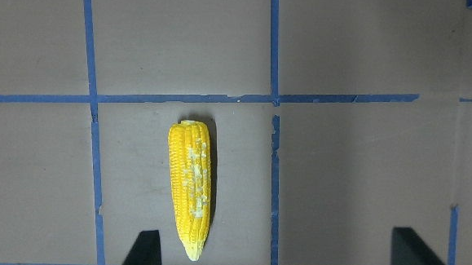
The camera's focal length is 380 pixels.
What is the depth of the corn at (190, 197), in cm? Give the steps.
Real span ≈ 18.2 cm
Edge pixels: (188, 120), (193, 260)
Span in the image = √((193 − 188)² + (260 − 120)²) = 140 px
Distance = focal length × real span / span in the image = 380 × 18.2 / 140 = 49.4 cm
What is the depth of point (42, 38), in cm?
49.0
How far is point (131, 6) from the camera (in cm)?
48.2
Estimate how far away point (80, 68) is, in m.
0.493
